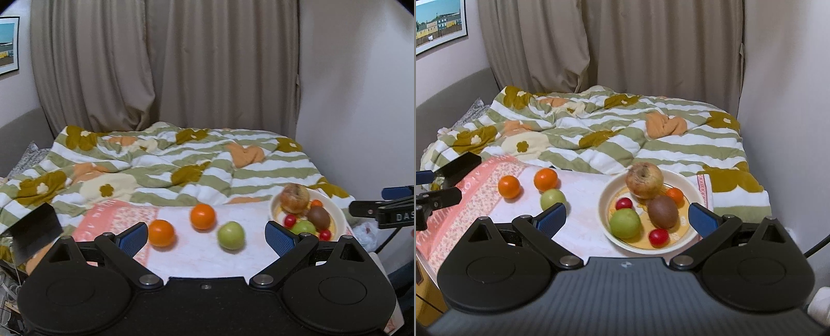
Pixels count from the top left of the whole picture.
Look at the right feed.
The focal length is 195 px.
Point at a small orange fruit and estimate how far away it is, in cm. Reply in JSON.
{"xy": [675, 194], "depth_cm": 35.2}
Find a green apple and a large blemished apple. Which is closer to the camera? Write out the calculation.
Green apple: pixel (625, 223), depth ≈ 29.6 cm
Large blemished apple: pixel (644, 181), depth ≈ 34.9 cm
Depths: 29.6 < 34.9
Closer: green apple
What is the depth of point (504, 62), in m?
1.355
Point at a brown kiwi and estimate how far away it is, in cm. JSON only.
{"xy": [661, 212], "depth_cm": 31.3}
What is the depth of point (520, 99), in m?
1.104
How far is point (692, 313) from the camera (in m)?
0.034
